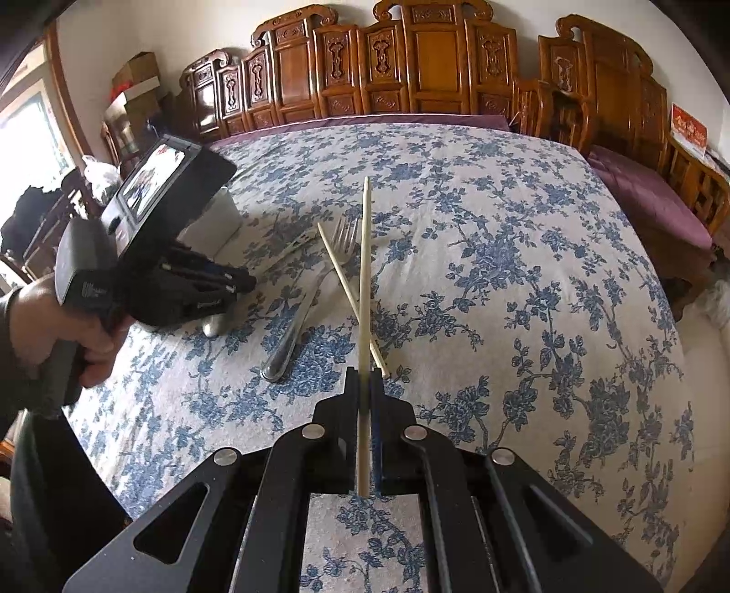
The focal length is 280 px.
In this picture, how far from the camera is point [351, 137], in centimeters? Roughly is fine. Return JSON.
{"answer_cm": 52}
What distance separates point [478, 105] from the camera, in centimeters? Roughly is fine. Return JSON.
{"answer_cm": 89}
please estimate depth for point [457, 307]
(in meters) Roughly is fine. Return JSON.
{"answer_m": 0.22}
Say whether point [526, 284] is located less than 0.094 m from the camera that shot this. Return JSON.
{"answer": false}
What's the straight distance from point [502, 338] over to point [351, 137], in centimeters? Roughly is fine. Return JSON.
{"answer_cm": 52}
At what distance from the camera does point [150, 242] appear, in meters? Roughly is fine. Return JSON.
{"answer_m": 0.11}
